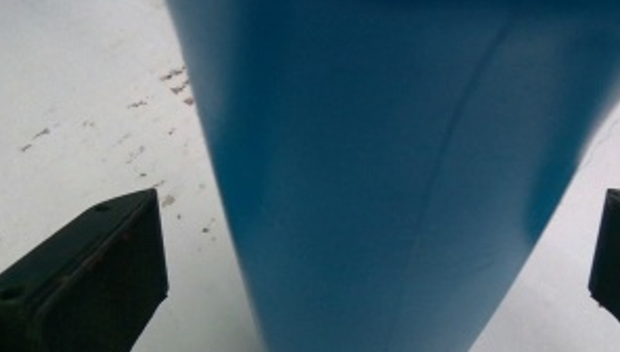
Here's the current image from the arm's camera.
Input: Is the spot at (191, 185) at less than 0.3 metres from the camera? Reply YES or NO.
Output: YES.
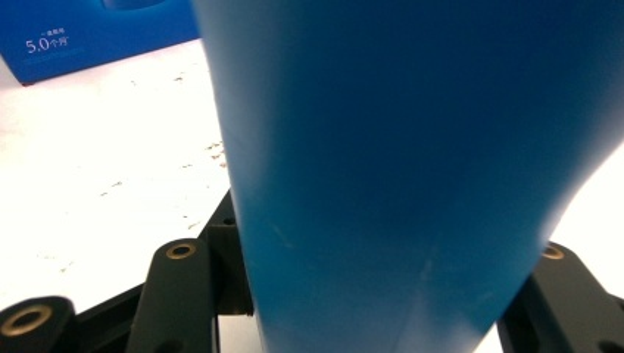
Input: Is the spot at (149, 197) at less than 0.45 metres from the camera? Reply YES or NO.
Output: YES.
